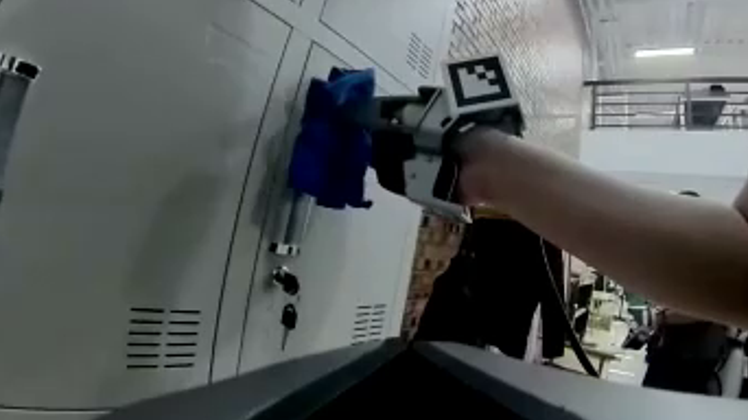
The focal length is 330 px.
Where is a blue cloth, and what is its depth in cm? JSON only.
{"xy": [331, 154], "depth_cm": 34.7}
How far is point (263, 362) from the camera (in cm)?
33.4
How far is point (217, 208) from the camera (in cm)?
29.2
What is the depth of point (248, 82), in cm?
31.0
